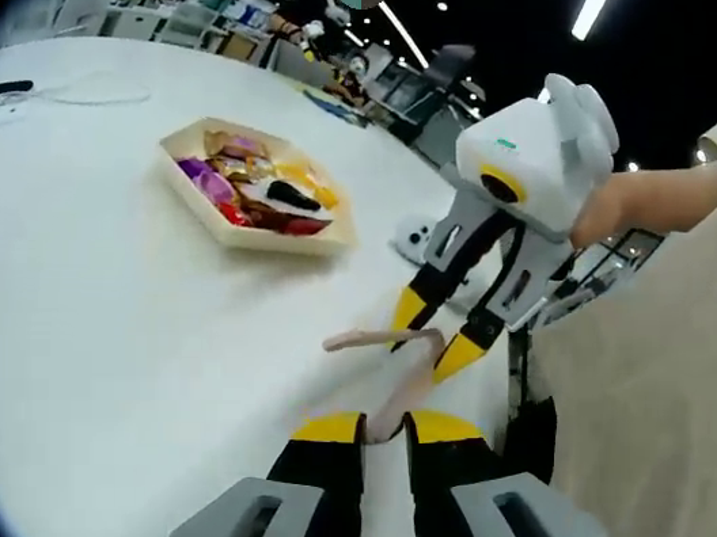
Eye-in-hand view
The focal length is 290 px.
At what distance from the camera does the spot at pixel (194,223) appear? 19.5 cm
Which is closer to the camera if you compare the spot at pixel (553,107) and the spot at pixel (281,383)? the spot at pixel (553,107)
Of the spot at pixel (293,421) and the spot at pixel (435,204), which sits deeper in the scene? the spot at pixel (435,204)
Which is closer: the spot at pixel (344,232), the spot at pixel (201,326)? the spot at pixel (201,326)
